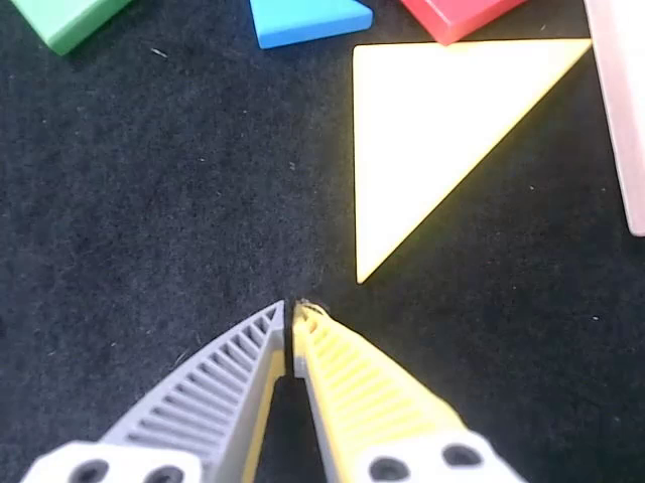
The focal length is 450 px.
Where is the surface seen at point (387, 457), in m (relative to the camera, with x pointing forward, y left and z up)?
(0.075, -0.011, -0.035)

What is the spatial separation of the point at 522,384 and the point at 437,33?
0.384 ft

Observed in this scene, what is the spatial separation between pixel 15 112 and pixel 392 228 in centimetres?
14.1

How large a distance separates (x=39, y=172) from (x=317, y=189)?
9.8 centimetres

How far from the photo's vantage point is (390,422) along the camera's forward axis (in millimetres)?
88

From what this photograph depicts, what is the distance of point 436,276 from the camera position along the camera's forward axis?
0.477 feet

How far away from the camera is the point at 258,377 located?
0.336ft

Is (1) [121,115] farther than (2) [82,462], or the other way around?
(1) [121,115]

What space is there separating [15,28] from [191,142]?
84 mm

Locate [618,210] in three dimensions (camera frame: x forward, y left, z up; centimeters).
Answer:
(14.3, -9.3, 0.9)

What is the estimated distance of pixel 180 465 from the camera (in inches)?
2.80

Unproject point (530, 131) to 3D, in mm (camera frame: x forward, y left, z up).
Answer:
(149, -68, 36)

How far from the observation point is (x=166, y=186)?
15.6 centimetres

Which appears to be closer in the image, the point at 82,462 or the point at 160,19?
the point at 82,462

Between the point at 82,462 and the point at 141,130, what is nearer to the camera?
the point at 82,462

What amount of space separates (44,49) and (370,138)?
0.123 m

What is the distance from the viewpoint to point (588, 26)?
15.4 centimetres

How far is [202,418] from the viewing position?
86mm

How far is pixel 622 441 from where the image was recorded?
0.436 ft

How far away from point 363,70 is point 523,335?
0.102 metres

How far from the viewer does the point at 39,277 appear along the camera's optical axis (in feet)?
0.511
